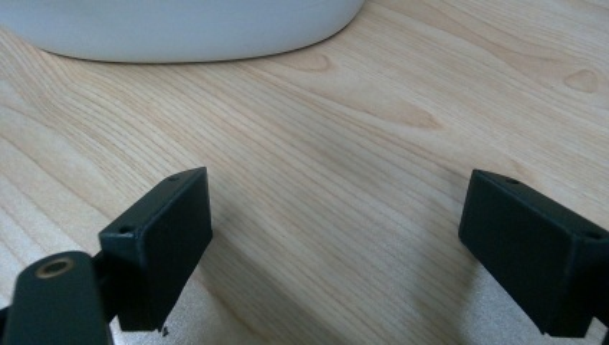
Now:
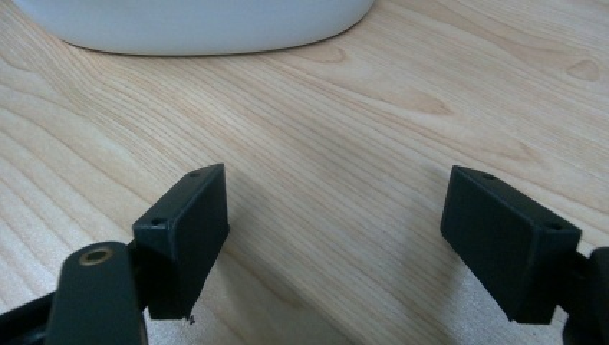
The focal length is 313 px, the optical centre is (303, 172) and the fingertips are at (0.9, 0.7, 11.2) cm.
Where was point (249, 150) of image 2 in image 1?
[225, 165]
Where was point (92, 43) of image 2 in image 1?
[65, 49]
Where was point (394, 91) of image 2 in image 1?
[380, 102]
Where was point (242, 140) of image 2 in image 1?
[218, 154]
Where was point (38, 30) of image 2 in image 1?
[9, 35]
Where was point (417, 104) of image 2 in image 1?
[403, 116]
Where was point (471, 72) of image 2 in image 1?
[463, 82]
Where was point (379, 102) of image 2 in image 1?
[364, 115]
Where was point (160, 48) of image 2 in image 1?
[134, 55]
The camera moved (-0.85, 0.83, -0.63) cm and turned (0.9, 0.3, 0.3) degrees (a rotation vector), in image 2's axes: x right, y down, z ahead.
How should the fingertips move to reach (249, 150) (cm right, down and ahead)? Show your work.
In image 1: (225, 165)
Lens distortion: small
With the camera's turn undone = (225, 165) rotated by (-0.9, -0.3, -0.3) degrees = (223, 170)
Shift in x = 223 - 249 = -26 px
Pixels from centre = 223 - 303 = -80 px
Depth = (focal length * move right - pixels from centre * move ahead) / shift = (313 * (-0.85) - (-80) * (-0.63)) / (-26) = (-266.05 - 50.4) / (-26) = -316.45 / (-26) = 12.2 cm
Right of the camera = (x - centre x) * depth / focal length = (249 - 303) * 12.2 / 313 = -2.1 cm
Down from the camera = (y - centre y) * depth / focal length = (150 - 172) * 12.2 / 313 = -0.9 cm
From the fingertips = (right, down, depth) - fingertips = (-2.1, -0.9, 12.2) - (0.9, 0.7, 11.2) = (-3.0, -1.6, 1.0) cm
Is that point where the fingertips would close? maybe
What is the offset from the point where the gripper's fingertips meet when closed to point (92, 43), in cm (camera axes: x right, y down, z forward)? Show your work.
In image 1: (65, 49)
Lens distortion: small
With the camera's turn undone = (65, 49) rotated by (-0.9, -0.3, -0.3) degrees = (63, 55)
Shift in x = 63 - 92 = -29 px
Pixels from centre = 63 - 303 = -240 px
Depth = (focal length * move right - pixels from centre * move ahead) / shift = (313 * (-0.85) - (-240) * (-0.63)) / (-29) = (-266.05 - 151.2) / (-29) = -417.25 / (-29) = 14.4 cm
Right of the camera = (x - centre x) * depth / focal length = (92 - 303) * 14.4 / 313 = -9.7 cm
Down from the camera = (y - centre y) * depth / focal length = (43 - 172) * 14.4 / 313 = -5.9 cm
From the fingertips = (right, down, depth) - fingertips = (-9.7, -5.9, 14.4) - (0.9, 0.7, 11.2) = (-10.6, -6.6, 3.2) cm
Is that point where the fingertips would close? no
